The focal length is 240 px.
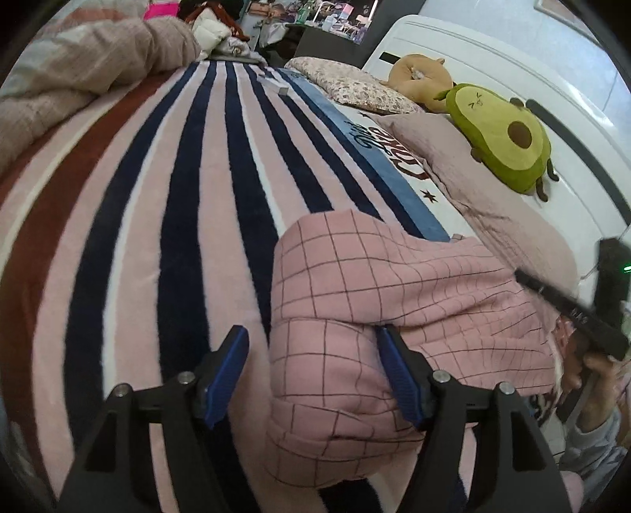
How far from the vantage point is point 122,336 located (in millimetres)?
107

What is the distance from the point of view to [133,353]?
0.105 m

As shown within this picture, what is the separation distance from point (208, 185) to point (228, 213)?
0.047m

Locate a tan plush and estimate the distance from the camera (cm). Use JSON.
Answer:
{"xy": [418, 79], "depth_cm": 68.9}

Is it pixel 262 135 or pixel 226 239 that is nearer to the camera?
pixel 226 239

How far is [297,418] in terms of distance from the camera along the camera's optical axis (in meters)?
0.087

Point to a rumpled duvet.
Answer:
(79, 71)

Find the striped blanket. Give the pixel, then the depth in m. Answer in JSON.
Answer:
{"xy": [158, 178], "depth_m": 0.198}

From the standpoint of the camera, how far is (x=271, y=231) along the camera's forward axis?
20.6 centimetres

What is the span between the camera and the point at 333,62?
0.868 m

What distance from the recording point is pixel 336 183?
0.299 metres

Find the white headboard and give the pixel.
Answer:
(513, 59)

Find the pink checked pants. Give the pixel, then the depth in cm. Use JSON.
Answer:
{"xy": [394, 300], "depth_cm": 12.1}

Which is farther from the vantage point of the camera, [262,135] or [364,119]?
[364,119]

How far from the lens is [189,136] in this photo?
26.5 centimetres

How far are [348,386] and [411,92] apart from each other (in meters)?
1.010

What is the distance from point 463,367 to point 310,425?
0.333 ft

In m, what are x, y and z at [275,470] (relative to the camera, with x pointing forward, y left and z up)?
(0.089, 0.019, -0.104)

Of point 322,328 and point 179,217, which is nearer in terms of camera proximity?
point 322,328

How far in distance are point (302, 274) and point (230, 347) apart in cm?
5.2

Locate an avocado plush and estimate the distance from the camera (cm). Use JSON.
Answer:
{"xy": [501, 138], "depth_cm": 43.1}

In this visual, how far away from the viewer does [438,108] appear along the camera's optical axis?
0.639 meters

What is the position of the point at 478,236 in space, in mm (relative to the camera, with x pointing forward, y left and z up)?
(366, -303, 53)
